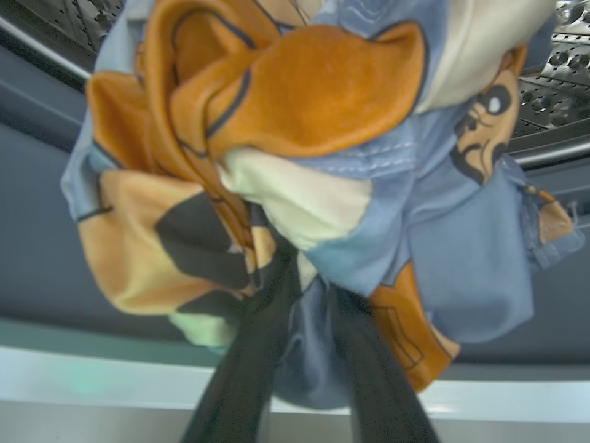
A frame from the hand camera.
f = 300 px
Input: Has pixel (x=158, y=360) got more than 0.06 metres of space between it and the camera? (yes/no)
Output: yes
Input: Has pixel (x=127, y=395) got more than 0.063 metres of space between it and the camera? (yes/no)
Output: yes
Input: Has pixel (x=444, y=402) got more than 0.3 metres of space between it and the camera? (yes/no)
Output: no
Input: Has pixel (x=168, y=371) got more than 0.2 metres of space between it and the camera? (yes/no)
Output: no
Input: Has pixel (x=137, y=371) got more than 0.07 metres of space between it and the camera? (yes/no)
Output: yes
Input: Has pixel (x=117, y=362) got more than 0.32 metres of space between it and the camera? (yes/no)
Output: no
